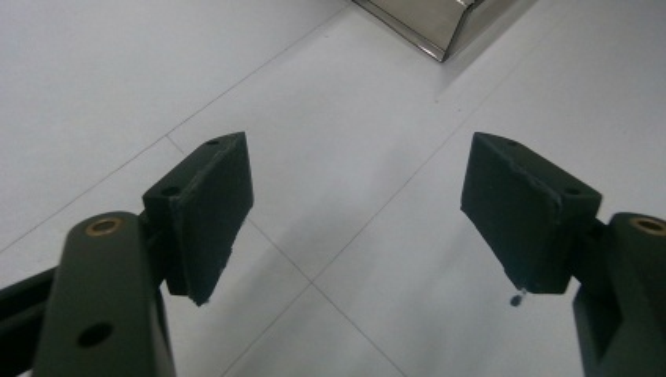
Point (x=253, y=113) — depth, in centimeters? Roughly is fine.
I'd say 16 cm.

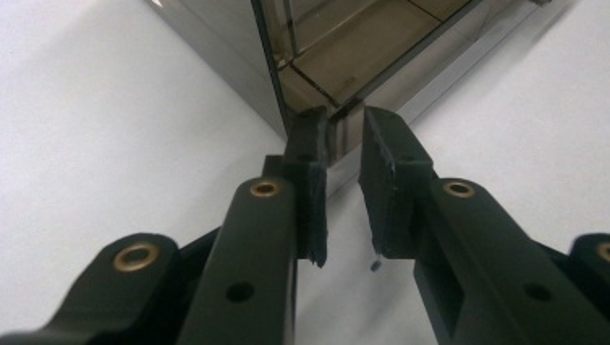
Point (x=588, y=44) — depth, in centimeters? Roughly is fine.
I'd say 13 cm.

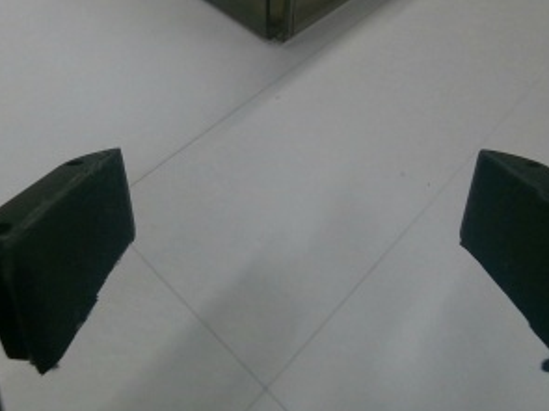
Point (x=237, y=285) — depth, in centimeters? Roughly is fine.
I'd say 14 cm.

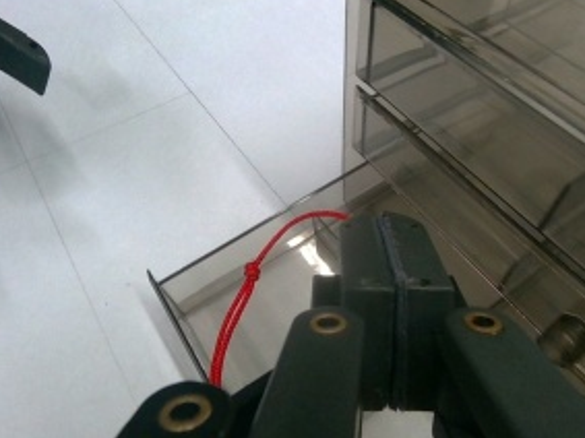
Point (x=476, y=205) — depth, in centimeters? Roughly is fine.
I'd say 13 cm.

